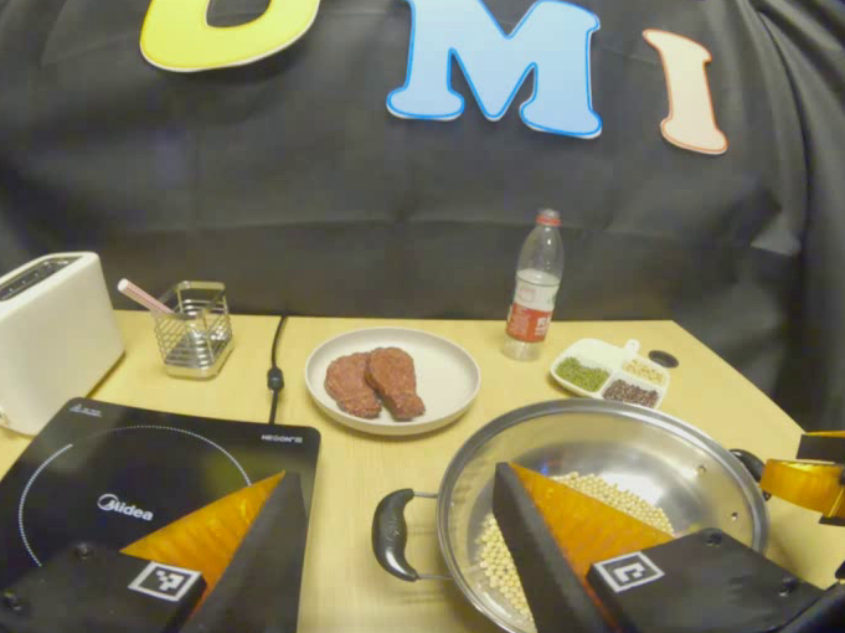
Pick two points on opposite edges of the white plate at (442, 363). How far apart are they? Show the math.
Physical span ≈ 22.1 cm
Opposite edges: (307, 381), (479, 381)
Span in pixels = 479 − 307 = 172 px
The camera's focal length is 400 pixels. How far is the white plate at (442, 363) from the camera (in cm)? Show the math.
Distance from the camera = focal length × physical span / span in pixels = 400 × 22.1 / 172 = 51.4 cm
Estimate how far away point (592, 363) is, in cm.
53.0
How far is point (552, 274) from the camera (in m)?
0.52
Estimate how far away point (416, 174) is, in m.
0.60
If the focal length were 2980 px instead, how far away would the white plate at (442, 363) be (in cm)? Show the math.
Distance from the camera = focal length × physical span / span in pixels = 2980 × 22.1 / 172 = 382.9 cm
